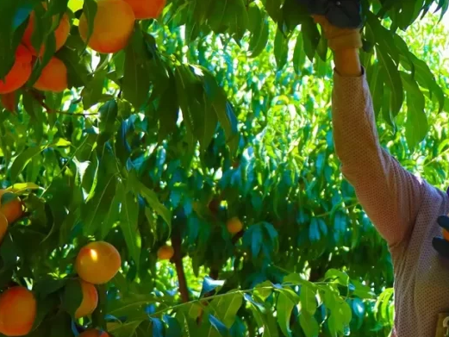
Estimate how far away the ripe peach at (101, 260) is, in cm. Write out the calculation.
Edge pixels: (75, 263), (121, 263)
True span ~ 10.0 cm
Span in pixels = 121 - 75 = 46 px
Focal length ~ 940 px
Depth = focal length * true span / span in pixels = 940 * 10.0 / 46 = 204.3 cm
